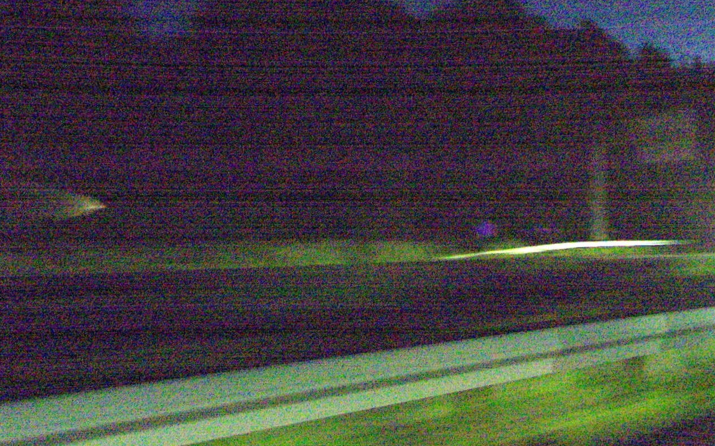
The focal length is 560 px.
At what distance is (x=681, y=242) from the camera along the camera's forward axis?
43.0 meters

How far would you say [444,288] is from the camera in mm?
6854

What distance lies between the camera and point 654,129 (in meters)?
37.7

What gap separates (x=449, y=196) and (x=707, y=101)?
106 feet

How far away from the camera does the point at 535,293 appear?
6.73 m

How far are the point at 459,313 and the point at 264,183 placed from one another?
2500 centimetres

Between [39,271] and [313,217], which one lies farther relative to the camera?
[313,217]

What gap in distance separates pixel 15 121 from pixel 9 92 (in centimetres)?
123

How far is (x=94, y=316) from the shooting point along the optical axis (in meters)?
4.38

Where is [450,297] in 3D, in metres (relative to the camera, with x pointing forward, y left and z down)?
(6.63, -1.09, 0.84)

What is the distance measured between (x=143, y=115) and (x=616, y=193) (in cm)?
3605

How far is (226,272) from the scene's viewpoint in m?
18.2

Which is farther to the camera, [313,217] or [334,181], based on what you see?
[334,181]

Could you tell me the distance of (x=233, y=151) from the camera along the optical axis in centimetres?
2787

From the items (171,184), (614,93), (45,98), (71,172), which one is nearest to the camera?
(45,98)

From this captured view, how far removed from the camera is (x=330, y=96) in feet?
95.0

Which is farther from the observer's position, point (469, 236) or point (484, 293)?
point (469, 236)

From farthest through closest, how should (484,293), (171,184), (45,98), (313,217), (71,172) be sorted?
(313,217)
(171,184)
(71,172)
(45,98)
(484,293)

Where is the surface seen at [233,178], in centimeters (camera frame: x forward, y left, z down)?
(2821, 642, -219)

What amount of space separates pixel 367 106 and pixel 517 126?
1005cm

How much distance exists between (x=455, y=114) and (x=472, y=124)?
20.9 feet

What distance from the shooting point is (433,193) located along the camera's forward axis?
3485cm

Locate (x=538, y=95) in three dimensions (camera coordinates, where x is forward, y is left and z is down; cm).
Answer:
(3632, -1158, -789)
